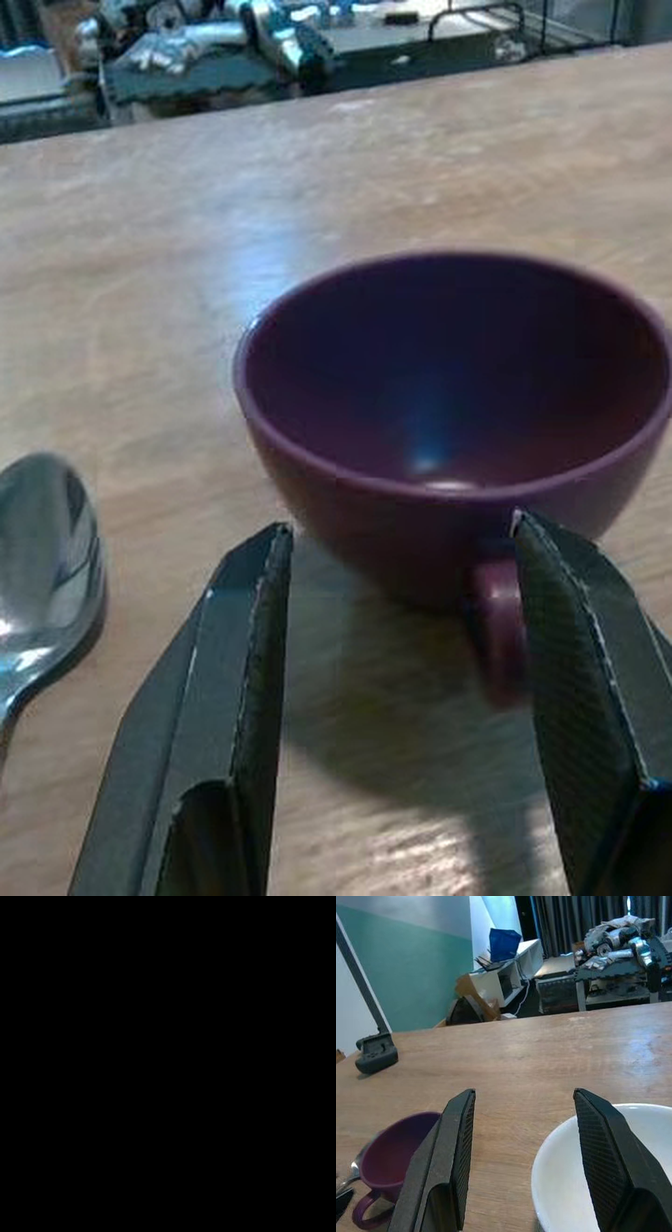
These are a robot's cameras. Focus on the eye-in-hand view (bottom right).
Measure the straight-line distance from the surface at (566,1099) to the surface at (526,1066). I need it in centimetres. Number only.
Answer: 11.2
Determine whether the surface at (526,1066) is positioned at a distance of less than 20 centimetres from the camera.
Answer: No
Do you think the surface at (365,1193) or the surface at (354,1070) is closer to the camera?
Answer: surface at (365,1193)
